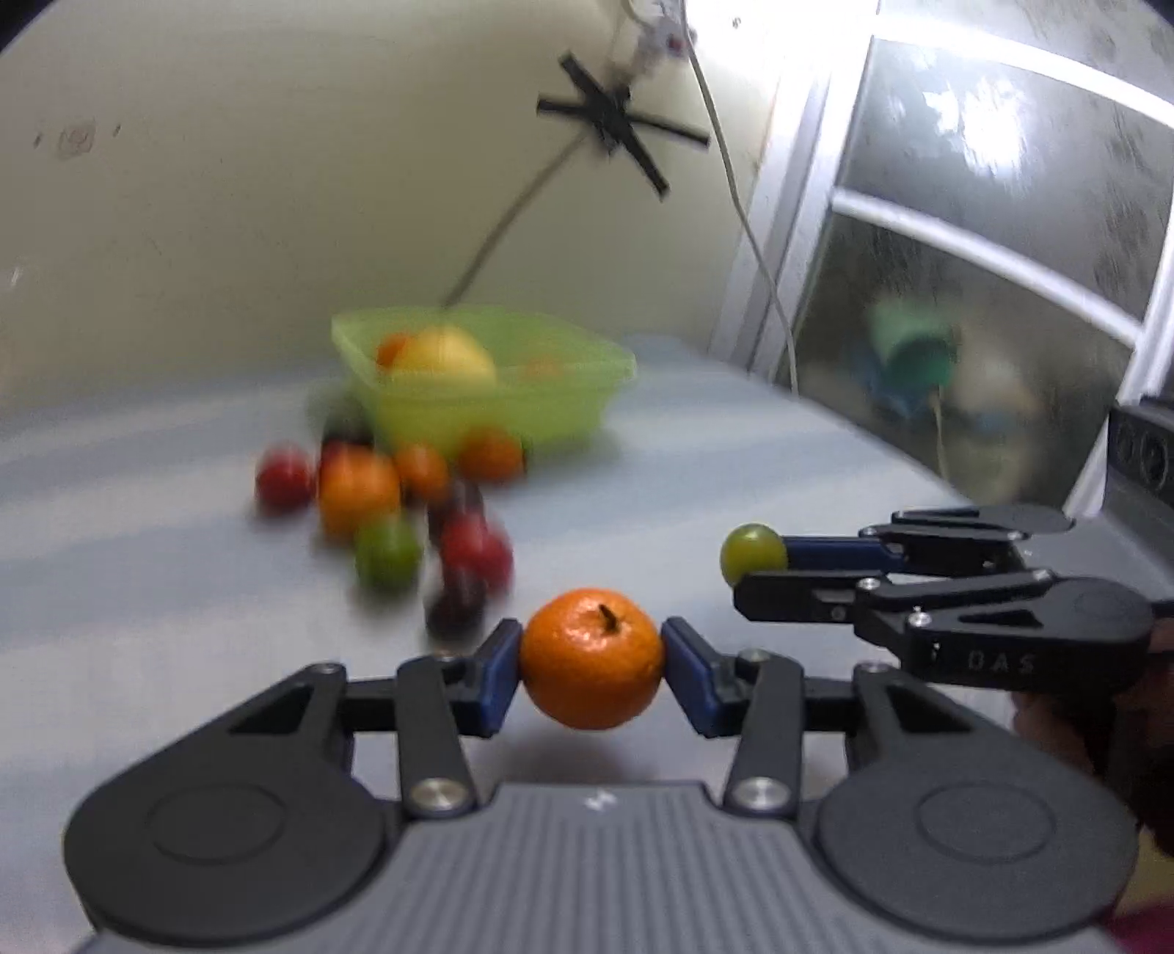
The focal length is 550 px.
**Question:** How wide must the gripper open to fit around the orange near (593,650), in mm? Answer in a sentence.
**Answer:** My estimate is 36 mm.

**Question:** distance from camera to the orange near (593,650), in mm? Tell me briefly.
**Answer:** About 129 mm from the camera.

